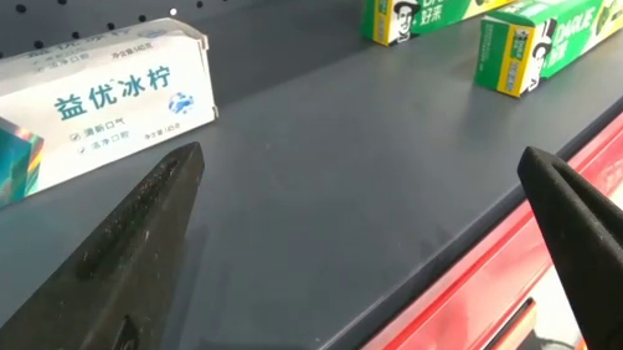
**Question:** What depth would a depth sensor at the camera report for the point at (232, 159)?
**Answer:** 235 mm.

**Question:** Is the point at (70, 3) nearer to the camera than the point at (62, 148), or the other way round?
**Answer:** The point at (62, 148).

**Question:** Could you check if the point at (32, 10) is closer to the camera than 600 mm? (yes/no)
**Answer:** Yes.

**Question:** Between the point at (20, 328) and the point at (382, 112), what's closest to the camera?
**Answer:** The point at (20, 328).

